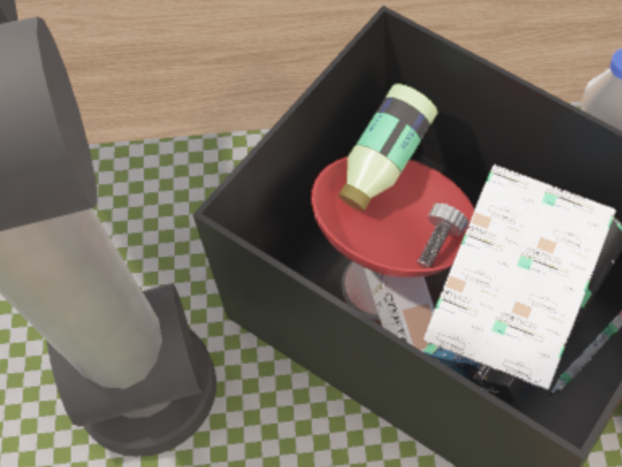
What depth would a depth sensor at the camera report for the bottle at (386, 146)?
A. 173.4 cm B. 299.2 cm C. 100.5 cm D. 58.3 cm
C
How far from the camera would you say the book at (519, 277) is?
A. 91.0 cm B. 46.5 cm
A
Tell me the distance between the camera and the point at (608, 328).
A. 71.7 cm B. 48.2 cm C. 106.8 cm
C
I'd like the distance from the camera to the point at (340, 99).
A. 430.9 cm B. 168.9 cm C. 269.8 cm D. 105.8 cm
D
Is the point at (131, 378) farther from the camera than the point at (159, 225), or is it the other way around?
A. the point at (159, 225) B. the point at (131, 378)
A
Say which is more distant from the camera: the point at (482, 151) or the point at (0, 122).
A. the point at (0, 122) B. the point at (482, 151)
B
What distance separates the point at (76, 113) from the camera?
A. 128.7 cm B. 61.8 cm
B
